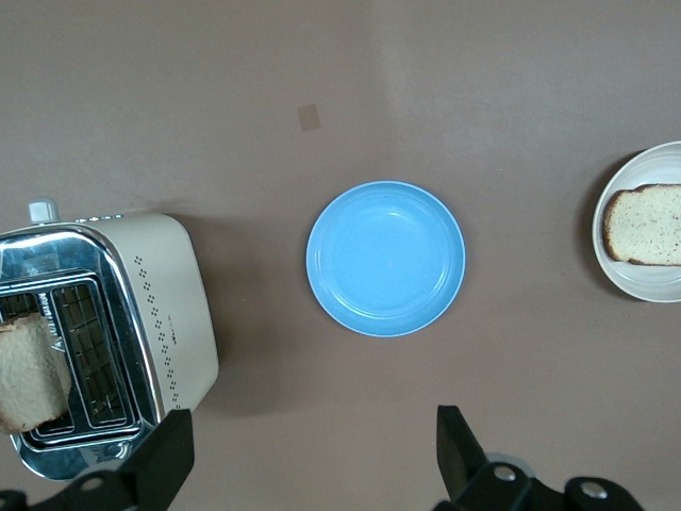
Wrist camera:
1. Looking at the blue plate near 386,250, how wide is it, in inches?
7.8in
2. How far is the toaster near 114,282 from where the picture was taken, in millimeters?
366mm
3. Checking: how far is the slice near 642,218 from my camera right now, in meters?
0.506m
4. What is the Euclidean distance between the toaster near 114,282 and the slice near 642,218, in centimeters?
59.6cm
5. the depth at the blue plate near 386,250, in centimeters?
53.0cm
